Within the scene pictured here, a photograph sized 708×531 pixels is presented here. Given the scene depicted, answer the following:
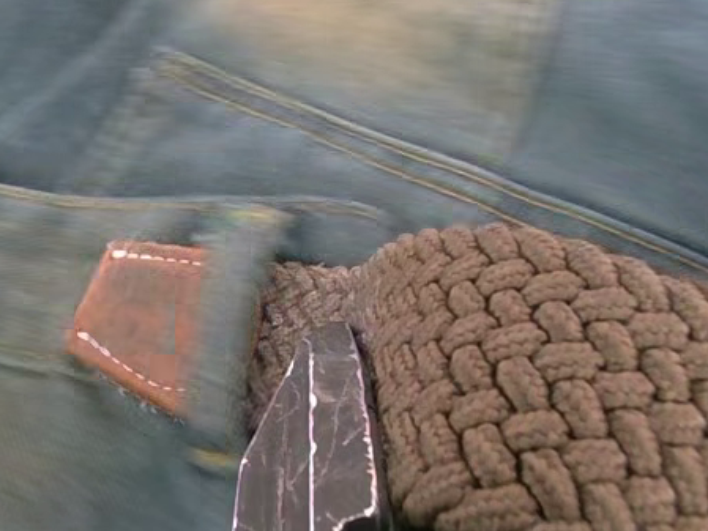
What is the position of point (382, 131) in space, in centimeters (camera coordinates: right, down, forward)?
(0.6, -3.0, 14.2)

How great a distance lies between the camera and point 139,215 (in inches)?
5.47

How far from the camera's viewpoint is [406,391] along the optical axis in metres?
0.073

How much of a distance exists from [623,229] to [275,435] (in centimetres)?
8.8

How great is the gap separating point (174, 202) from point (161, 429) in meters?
0.053

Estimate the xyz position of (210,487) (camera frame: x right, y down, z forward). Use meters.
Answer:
(-0.026, 0.041, 0.111)

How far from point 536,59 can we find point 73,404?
12.3 cm

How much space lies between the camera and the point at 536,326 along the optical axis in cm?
7.1

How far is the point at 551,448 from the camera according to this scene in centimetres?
6.2

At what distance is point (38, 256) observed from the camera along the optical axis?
135 millimetres

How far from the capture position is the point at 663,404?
6.4 centimetres

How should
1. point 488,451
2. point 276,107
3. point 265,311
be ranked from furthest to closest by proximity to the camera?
1. point 276,107
2. point 265,311
3. point 488,451

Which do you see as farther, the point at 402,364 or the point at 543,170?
the point at 543,170

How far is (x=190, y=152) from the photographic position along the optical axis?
0.147 meters

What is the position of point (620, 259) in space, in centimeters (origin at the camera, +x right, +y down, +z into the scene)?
(3.3, -0.1, 7.8)

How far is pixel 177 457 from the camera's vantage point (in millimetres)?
114

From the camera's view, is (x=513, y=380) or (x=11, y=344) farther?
(x=11, y=344)

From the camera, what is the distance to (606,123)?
0.134m

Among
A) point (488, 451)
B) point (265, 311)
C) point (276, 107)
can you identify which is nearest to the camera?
point (488, 451)

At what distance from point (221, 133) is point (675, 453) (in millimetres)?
118

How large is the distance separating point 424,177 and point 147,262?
0.061m

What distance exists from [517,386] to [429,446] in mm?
11
